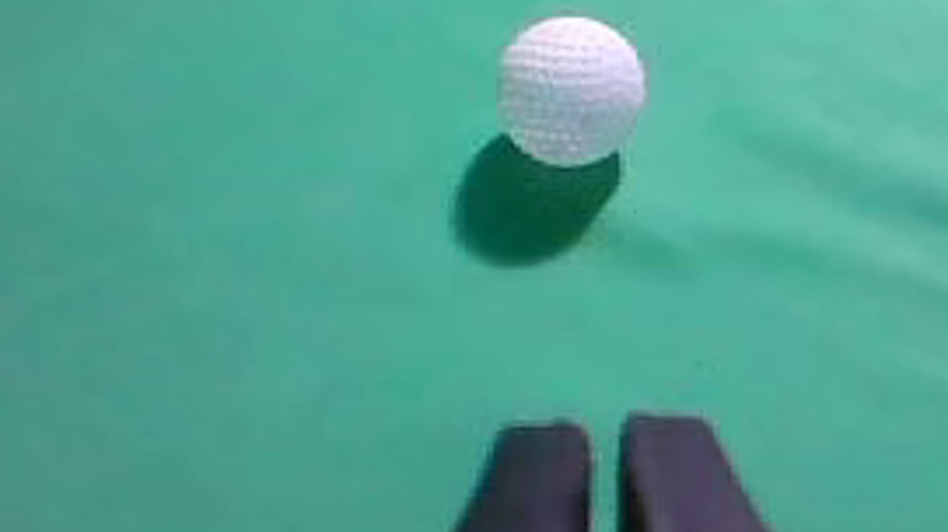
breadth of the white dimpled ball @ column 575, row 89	37 mm
